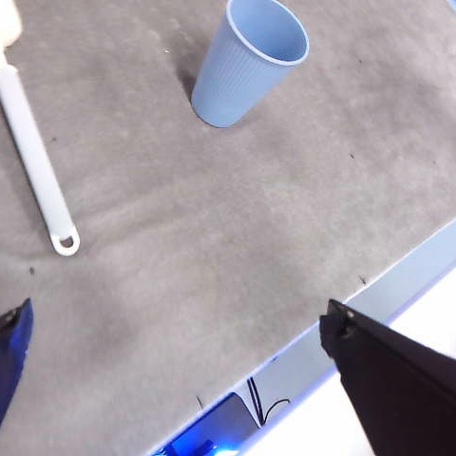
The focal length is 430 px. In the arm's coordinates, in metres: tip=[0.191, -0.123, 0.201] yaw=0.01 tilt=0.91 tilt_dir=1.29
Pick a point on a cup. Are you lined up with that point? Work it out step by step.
Cup: pixel (264, 30)
Going straight down, the gripper lands at: (80, 397)
Offset right in the image ≈ 0.133 m
Offset up in the image ≈ 0.340 m
Image right, in the arm's axes = (cos(yaw), sin(yaw)) = (cos(0.01), sin(0.01)) = (1.000, 0.010)
Image up, in the arm's axes = (-sin(yaw), cos(yaw)) = (-0.010, 1.000)
Move = offset right * image right + offset up * image up = 0.133 * (1.000, 0.010) + 0.340 * (-0.010, 1.000) = (0.130, 0.341) m
New position = tip + move = (0.191, -0.123) + (0.130, 0.341) = (0.321, 0.218) m
Length of the move = sqrt(0.130^2 + 0.341^2) = 0.365 m
Lined up (within 0.02 m)? 0.365 >= 0.02, so no
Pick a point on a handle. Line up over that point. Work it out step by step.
Handle: pixel (17, 109)
Going straight down, the gripper lands at: (80, 397)
Offset right in the image ≈ -0.078 m
Offset up in the image ≈ 0.215 m
Image right, in the arm's axes = (cos(yaw), sin(yaw)) = (cos(0.01), sin(0.01)) = (1.000, 0.010)
Image up, in the arm's axes = (-sin(yaw), cos(yaw)) = (-0.010, 1.000)
Move = offset right * image right + offset up * image up = -0.078 * (1.000, 0.010) + 0.215 * (-0.010, 1.000) = (-0.080, 0.214) m
New position = tip + move = (0.191, -0.123) + (-0.080, 0.214) = (0.111, 0.091) m
Length of the move = sqrt((-0.080)^2 + 0.214^2) = 0.228 m
Lined up before the move (within 0.02 m)? 0.228 >= 0.02, so no
